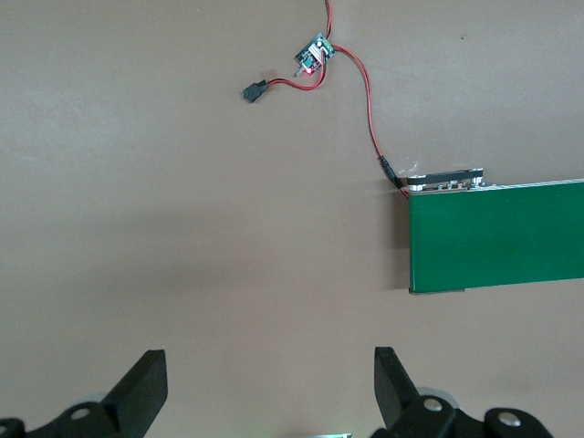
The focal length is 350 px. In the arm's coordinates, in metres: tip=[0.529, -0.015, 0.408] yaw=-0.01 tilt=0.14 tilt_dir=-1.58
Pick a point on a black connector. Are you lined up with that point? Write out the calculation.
Black connector: at (256, 88)
Going straight down, the gripper lands at: (287, 202)
Gap right in the image ≈ -0.041 m
Gap up in the image ≈ 0.173 m
Image right, in the arm's axes = (cos(yaw), sin(yaw)) = (cos(-0.01), sin(-0.01)) = (1.000, -0.010)
Image up, in the arm's axes = (-sin(yaw), cos(yaw)) = (0.010, 1.000)
Move = gap right × image right + gap up × image up = -0.041 × (1.000, -0.010) + 0.173 × (0.010, 1.000) = (-0.039, 0.173) m
Goal = tip + move = (0.529, -0.015) + (-0.039, 0.173) = (0.490, 0.158) m
Length of the move = √((-0.039)² + 0.173²) = 0.177 m
Lined up (within 0.02 m)? 0.177 ≥ 0.02, so no
